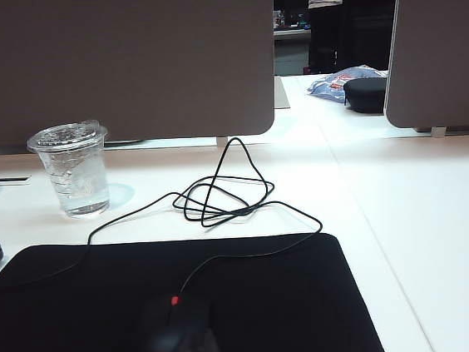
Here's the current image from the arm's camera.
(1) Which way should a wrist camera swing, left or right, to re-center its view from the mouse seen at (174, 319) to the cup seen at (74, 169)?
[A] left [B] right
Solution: A
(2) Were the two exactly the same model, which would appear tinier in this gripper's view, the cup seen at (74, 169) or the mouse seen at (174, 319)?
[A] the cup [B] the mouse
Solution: A
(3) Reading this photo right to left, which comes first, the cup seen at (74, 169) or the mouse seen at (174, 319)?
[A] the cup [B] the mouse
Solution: B
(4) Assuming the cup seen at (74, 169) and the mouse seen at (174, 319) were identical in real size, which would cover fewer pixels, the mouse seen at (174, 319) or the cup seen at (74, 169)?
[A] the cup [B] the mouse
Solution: A
